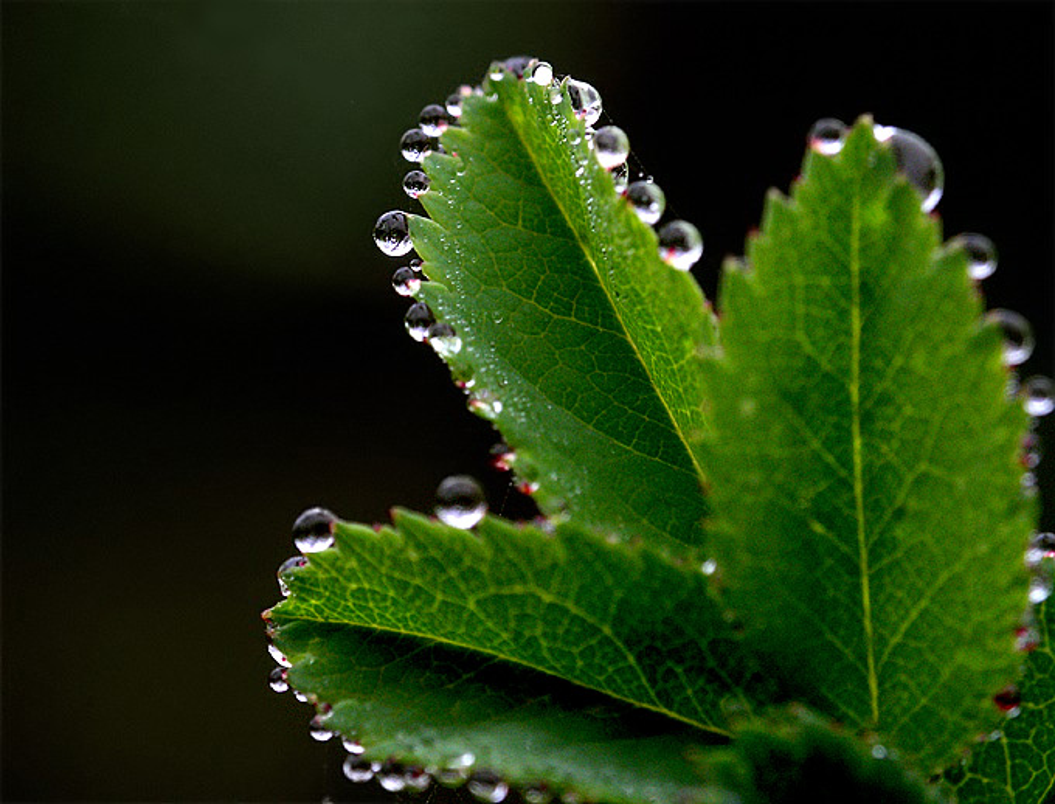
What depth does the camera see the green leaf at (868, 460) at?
4.8cm.

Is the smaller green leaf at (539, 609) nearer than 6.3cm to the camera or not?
Yes.

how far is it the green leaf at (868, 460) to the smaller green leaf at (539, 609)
1.1cm.

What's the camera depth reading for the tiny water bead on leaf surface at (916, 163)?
5.4cm.

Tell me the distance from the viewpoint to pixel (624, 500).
5.5cm.

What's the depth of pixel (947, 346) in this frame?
4.6cm.

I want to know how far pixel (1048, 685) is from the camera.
5.3cm.

